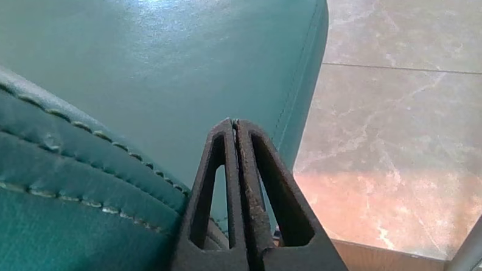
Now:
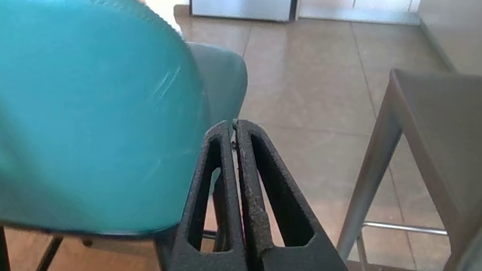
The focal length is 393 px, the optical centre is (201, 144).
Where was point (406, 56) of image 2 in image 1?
out of view
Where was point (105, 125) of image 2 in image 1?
out of view
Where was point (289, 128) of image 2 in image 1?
[379, 67]
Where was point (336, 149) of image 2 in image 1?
[448, 96]
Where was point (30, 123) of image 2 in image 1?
out of view
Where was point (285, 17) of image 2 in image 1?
out of view
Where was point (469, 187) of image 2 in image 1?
out of view
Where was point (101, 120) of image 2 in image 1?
out of view
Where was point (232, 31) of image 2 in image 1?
out of view
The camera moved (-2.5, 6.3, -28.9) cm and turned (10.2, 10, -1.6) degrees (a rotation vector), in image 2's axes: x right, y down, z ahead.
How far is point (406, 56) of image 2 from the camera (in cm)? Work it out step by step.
Same point in image 1: out of view, so can't triangulate
Depth ≈ 201.6 cm
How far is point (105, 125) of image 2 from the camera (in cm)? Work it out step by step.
Same point in image 1: out of view, so can't triangulate
Depth ≈ 29.7 cm
